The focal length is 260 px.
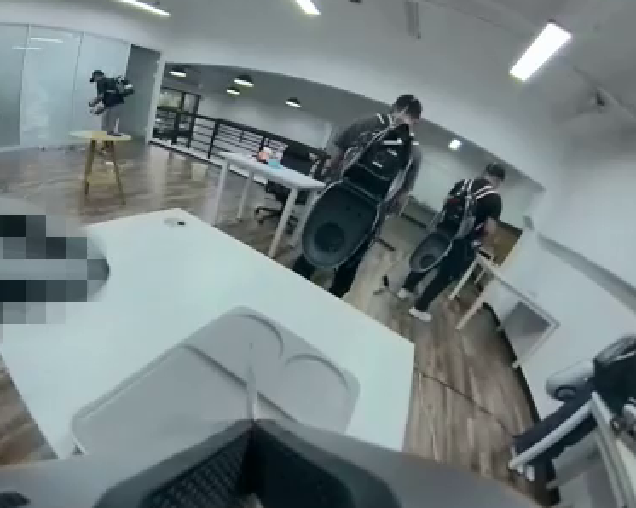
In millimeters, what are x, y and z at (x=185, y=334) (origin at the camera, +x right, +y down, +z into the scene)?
(-201, 122, 344)

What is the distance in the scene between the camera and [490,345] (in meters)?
2.834

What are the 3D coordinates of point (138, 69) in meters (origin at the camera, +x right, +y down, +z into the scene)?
(-3.503, -4.155, 4.147)

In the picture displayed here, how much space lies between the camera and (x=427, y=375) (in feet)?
6.000

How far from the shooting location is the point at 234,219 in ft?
9.509

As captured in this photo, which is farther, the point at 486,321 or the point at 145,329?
the point at 486,321

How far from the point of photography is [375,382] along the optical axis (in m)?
0.433

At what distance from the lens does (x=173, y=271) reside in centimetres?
46.6

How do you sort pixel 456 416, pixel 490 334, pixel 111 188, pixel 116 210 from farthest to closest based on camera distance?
1. pixel 490 334
2. pixel 111 188
3. pixel 116 210
4. pixel 456 416

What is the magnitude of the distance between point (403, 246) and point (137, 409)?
16.998 feet

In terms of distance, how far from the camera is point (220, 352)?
24.5 cm

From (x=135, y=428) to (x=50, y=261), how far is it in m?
0.144

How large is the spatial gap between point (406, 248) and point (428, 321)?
2.588 meters

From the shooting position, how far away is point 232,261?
59.5 centimetres

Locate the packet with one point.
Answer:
[253,386]

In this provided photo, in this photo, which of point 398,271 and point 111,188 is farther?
point 398,271

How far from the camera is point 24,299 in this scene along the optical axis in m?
0.081

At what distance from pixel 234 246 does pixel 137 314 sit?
1.191ft
